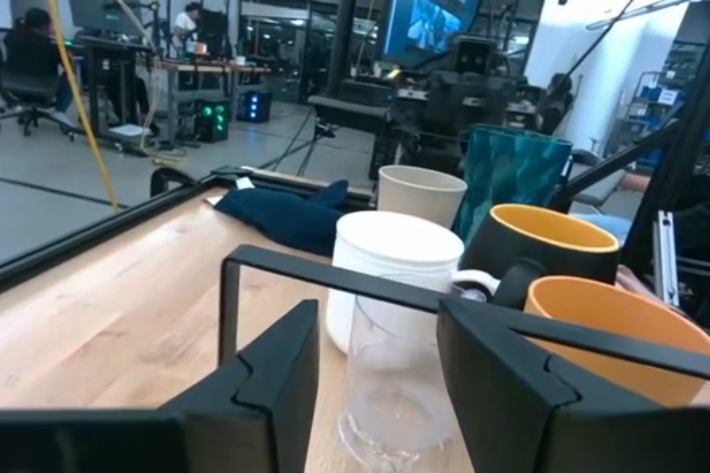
the dark mug near (533, 242) left or right of hand = right
the beige cup near (422, 192) distance along gripper axis (centimetres) = 27
the beige cup near (422, 192) sideways distance from gripper (centimetres; count right as positive) = +6
fingertip plane to the dark mug near (533, 242) (centimetres) = 17
